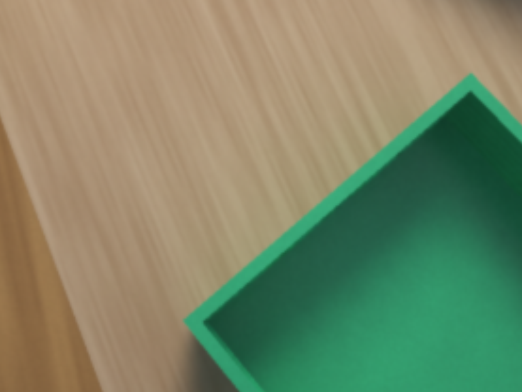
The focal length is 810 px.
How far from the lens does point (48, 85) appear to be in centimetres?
17.9

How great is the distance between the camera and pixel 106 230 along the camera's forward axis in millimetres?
175

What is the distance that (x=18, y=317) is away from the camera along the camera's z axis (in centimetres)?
17.2

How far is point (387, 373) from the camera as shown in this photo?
0.169m

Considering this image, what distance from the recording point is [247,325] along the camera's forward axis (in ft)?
0.557

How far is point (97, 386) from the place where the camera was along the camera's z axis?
0.171m
